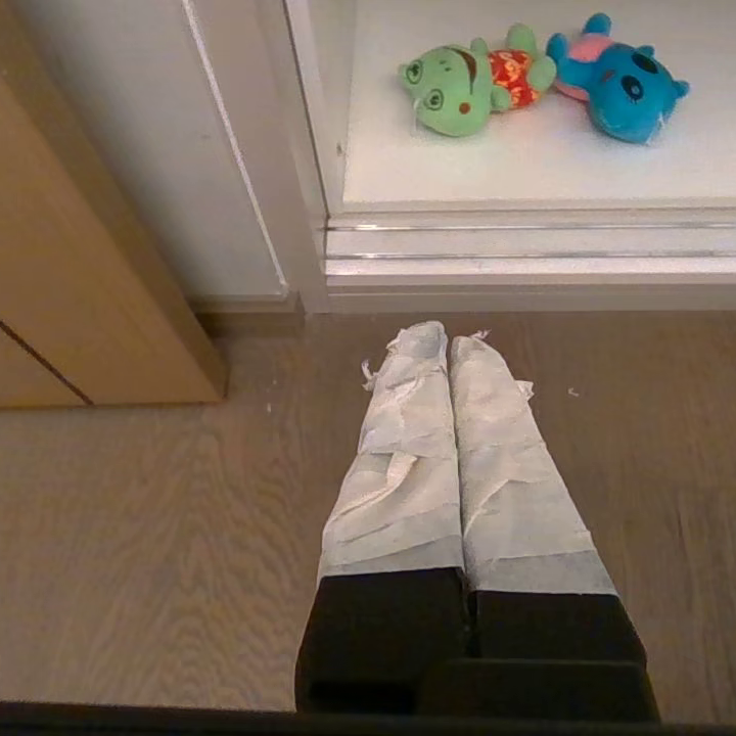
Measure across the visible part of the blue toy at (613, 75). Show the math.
True size ≈ 15.0 cm
Edge pixels: (576, 40), (662, 123)
Apparent size = √((662 − 576)² + (123 − 40)²) = 120 px
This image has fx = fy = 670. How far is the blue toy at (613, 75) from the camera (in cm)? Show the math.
Distance = focal length × true size ÷ apparent size = 670 × 15.0 ÷ 120 = 83.8 cm
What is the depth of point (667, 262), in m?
0.77
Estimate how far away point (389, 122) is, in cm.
87.5
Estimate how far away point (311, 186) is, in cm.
70.9
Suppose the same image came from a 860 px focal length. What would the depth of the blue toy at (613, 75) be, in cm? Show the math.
Distance = focal length × true size ÷ apparent size = 860 × 15.0 ÷ 120 = 107.5 cm
